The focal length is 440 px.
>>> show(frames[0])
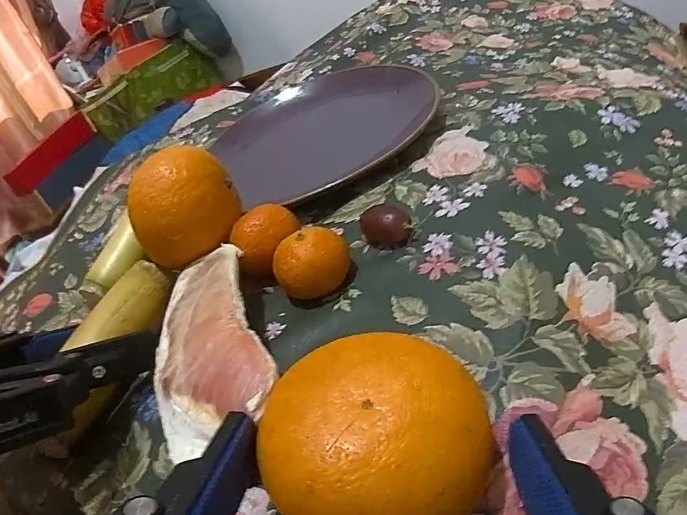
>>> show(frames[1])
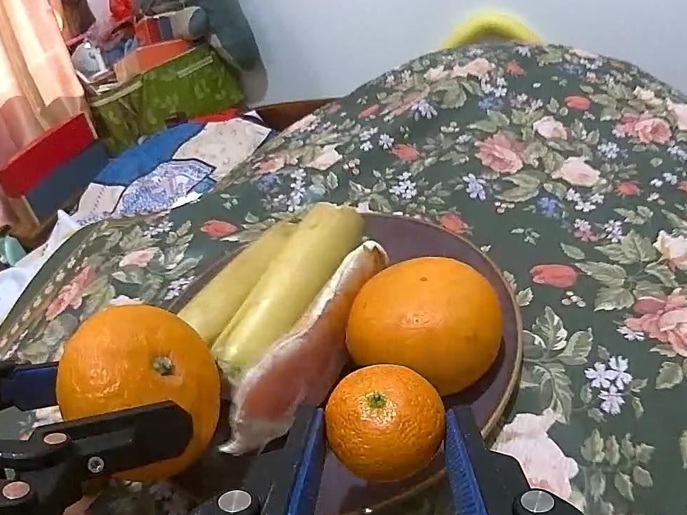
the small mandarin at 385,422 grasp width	3.1 centimetres
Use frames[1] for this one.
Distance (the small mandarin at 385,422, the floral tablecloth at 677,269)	22.5 centimetres
